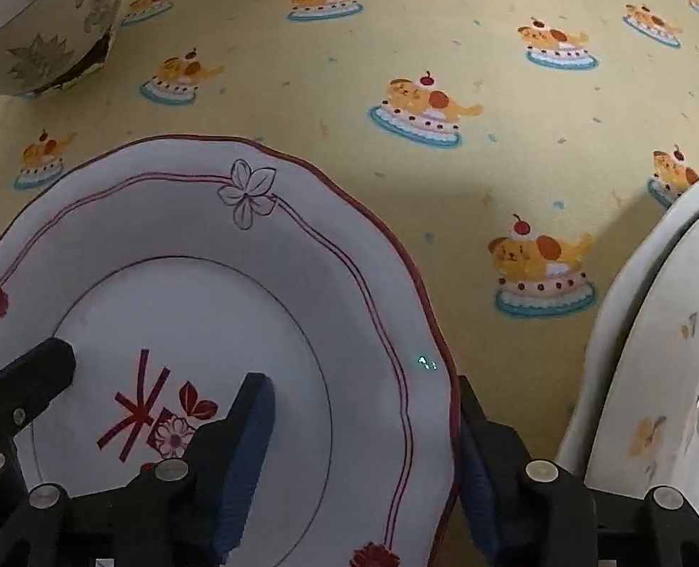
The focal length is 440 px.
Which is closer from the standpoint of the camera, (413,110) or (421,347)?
(421,347)

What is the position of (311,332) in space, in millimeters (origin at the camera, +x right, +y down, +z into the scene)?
(-10, 13, 119)

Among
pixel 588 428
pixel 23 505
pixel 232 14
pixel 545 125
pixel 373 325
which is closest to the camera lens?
pixel 23 505

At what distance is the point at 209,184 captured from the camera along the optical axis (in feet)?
0.41

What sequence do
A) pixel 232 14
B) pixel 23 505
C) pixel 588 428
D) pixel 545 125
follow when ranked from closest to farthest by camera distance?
pixel 23 505 < pixel 588 428 < pixel 545 125 < pixel 232 14

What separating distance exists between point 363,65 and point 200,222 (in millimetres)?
99

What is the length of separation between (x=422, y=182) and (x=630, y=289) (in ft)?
0.27

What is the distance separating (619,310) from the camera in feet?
0.31

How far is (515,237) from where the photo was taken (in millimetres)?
140

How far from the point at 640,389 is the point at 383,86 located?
0.14 metres

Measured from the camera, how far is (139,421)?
123 millimetres

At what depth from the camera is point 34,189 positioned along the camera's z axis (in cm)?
17.0

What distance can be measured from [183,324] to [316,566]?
81mm

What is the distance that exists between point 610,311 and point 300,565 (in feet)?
0.34

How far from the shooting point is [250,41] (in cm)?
18.3

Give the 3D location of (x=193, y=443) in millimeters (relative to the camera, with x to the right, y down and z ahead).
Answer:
(-33, 34, 85)

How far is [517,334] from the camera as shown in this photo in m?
0.13

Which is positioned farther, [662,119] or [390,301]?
[662,119]

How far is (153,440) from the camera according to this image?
0.12 metres

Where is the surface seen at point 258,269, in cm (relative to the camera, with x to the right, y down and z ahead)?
(-2.6, -0.4, 12.5)

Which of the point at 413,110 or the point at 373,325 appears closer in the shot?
the point at 373,325

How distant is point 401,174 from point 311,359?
0.07 metres

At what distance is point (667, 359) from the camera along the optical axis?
0.275 ft
